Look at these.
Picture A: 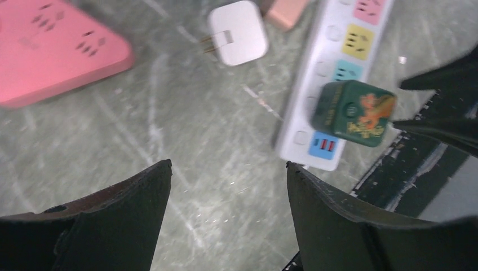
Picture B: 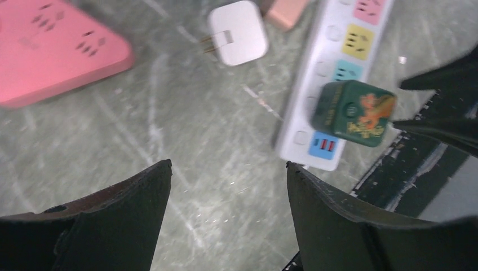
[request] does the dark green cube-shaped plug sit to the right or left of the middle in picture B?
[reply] right
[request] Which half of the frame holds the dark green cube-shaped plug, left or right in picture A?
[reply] right
